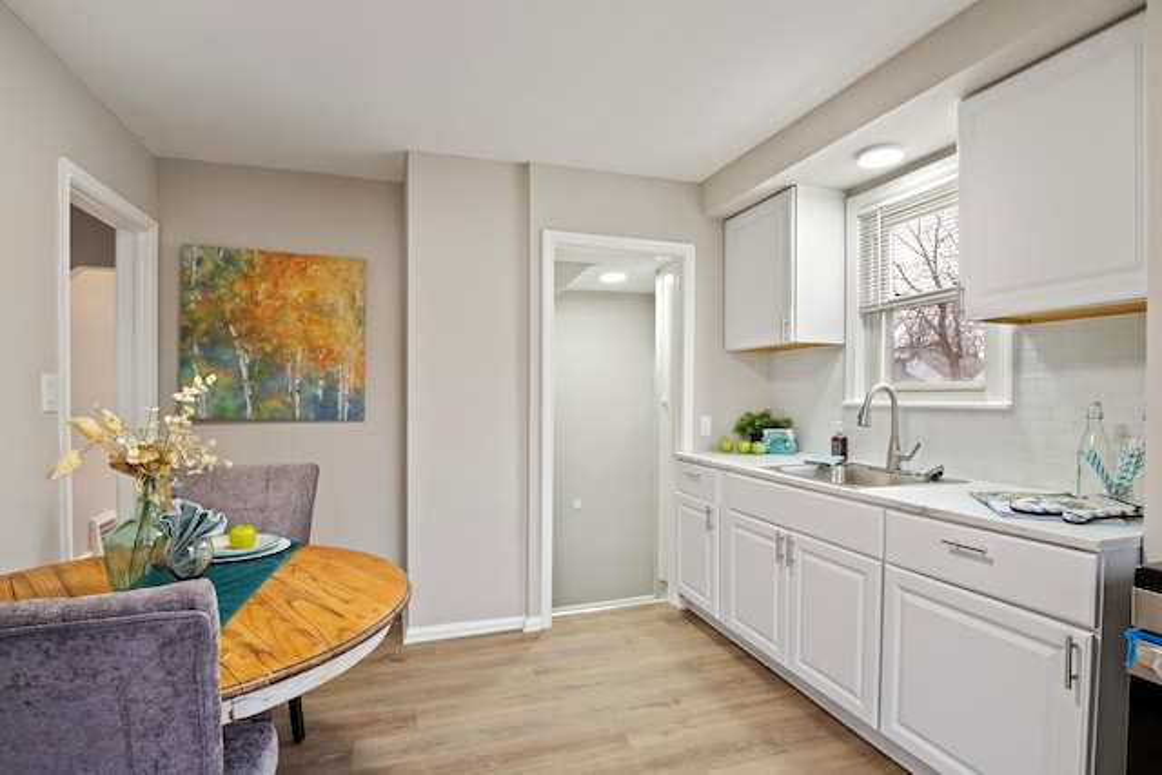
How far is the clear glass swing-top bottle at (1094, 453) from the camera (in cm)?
182.8
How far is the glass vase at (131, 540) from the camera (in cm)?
140.4
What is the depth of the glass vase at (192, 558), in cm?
148.4
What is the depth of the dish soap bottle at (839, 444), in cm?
289.6
